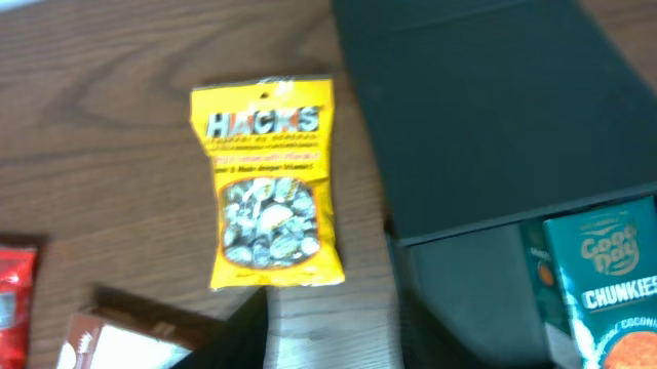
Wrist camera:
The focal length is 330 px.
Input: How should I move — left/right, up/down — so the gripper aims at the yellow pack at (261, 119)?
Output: left by 54 millimeters; up by 4 millimeters
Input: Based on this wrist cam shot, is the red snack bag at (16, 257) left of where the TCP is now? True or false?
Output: true
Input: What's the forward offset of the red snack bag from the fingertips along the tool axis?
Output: 145 millimeters
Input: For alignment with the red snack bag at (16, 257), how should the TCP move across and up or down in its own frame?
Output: left by 257 millimeters; down by 101 millimeters
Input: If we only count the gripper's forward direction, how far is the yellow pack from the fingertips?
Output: 184 millimeters
